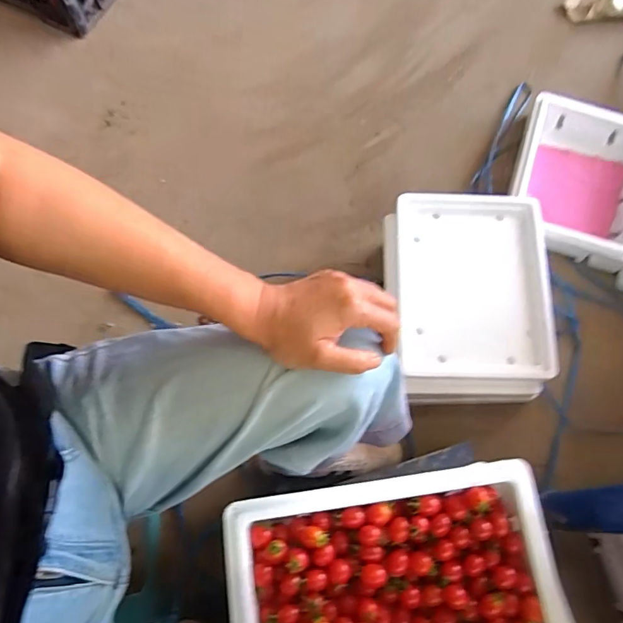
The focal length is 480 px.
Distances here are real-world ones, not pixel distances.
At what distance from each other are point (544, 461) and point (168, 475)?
68.8 cm

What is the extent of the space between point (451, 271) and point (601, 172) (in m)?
0.454

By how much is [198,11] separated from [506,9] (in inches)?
28.94

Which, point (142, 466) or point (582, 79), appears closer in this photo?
point (142, 466)

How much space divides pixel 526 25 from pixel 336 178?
2.068ft

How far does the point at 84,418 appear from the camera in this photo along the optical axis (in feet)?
1.473

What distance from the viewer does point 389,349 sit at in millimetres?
432

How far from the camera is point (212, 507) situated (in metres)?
0.751

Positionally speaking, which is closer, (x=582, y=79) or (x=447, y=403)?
(x=447, y=403)

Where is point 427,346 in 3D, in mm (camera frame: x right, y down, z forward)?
(201, 64, 803)

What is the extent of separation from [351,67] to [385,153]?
0.224 m

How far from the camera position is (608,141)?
40.45 inches

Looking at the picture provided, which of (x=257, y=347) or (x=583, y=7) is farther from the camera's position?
(x=583, y=7)

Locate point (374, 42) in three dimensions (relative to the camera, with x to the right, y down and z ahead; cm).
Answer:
(15.3, -60.9, 119.0)

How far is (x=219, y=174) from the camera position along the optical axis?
109.1 cm

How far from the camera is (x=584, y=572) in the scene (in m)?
0.729

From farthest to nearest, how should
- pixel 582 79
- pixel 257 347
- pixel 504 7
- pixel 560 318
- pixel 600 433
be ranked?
pixel 504 7 > pixel 582 79 > pixel 560 318 > pixel 600 433 > pixel 257 347

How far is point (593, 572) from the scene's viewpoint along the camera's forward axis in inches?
28.43

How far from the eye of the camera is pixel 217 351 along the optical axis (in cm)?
43.1

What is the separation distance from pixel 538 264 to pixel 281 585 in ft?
2.264

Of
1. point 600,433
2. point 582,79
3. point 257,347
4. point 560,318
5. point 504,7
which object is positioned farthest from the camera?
point 504,7

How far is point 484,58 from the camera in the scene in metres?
1.167

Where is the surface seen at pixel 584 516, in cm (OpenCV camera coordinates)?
(36.4, 27.3, 57.6)
